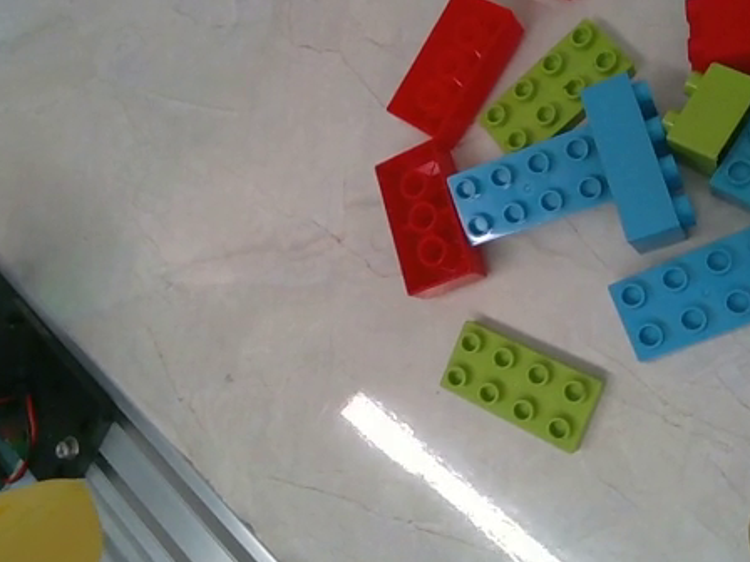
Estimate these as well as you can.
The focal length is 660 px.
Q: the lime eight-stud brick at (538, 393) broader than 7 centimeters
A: No.
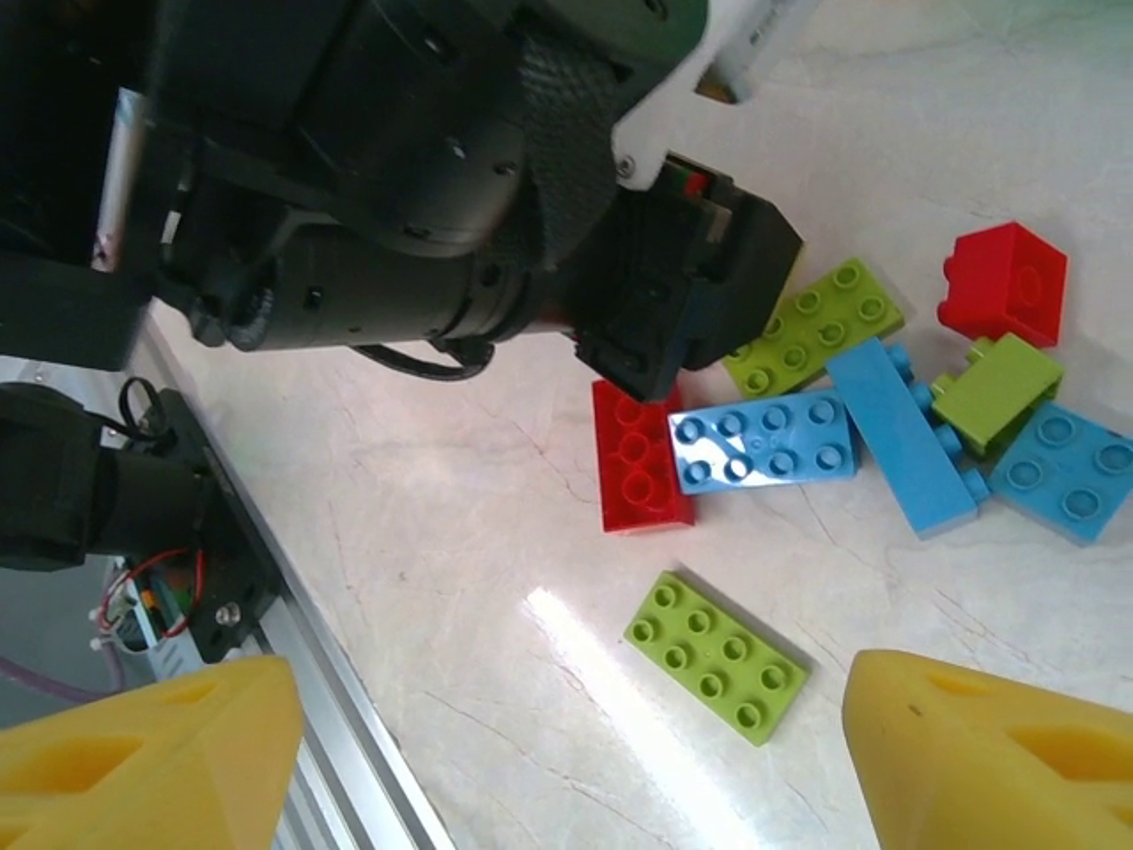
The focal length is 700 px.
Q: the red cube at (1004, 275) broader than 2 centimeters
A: Yes.
